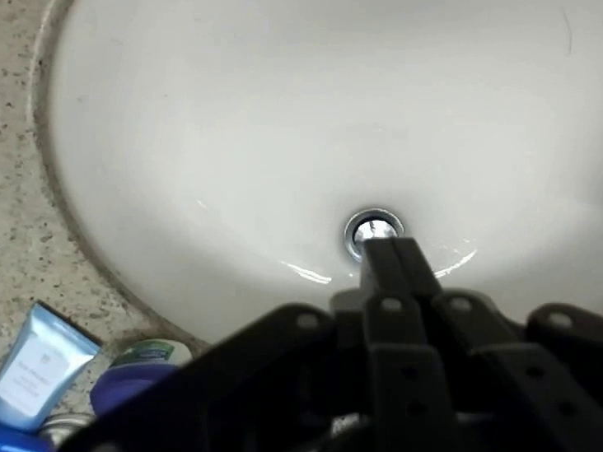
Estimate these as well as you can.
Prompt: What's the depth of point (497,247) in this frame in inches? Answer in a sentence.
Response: The camera sees point (497,247) at a depth of 16.2 inches.

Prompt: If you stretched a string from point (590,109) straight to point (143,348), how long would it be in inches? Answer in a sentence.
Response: From point (590,109) to point (143,348) it is 12.4 inches.

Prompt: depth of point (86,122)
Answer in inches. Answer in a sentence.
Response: Measured from the camera, point (86,122) is 14.9 inches away.

